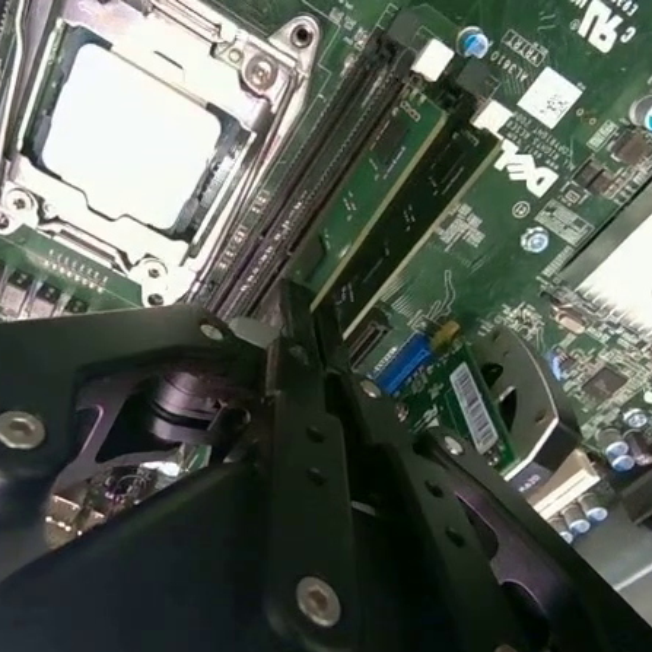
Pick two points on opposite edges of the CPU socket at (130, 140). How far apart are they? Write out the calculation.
Physical span ≈ 7.8 cm
Endpoints: (1, 115), (266, 168)
Span in pixels = √((266 − 1)² + (168 − 115)²) = 270 px
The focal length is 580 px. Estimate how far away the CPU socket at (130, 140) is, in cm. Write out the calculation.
Depth = focal length × physical span / span in pixels = 580 × 7.8 / 270 = 16.8 cm
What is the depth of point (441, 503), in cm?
9.0
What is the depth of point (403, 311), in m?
0.197
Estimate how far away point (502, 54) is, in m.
0.152
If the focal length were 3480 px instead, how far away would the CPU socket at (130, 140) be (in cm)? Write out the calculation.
Depth = focal length × physical span / span in pixels = 3480 × 7.8 / 270 = 100.5 cm
